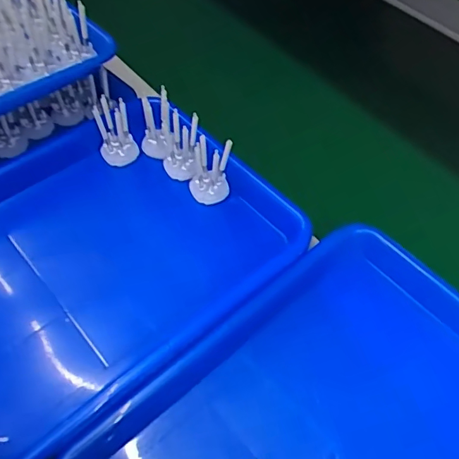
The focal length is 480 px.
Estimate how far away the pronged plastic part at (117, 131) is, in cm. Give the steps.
Edges: (101, 95), (124, 166)
Physical span ≈ 7.3 cm
Apparent span = sqrt((124 - 101)^2 + (166 - 95)^2) = 75 px
Depth = focal length * physical span / apparent span = 480 * 7.3 / 75 = 46.7 cm
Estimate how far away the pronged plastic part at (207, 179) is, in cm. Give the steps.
Edges: (227, 140), (217, 203)
Physical span ≈ 6.0 cm
Apparent span = sqrt((227 - 217)^2 + (203 - 140)^2) = 64 px
Depth = focal length * physical span / apparent span = 480 * 6.0 / 64 = 45.0 cm
